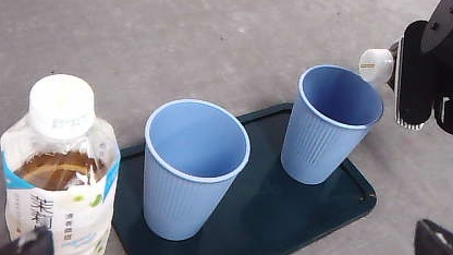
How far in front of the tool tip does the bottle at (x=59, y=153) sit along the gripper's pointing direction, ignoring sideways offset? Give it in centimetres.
Approximately 13.2 centimetres.
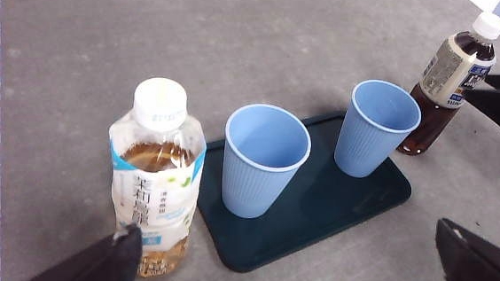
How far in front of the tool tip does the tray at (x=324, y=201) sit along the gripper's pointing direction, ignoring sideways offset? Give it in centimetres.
Approximately 32.7 centimetres.
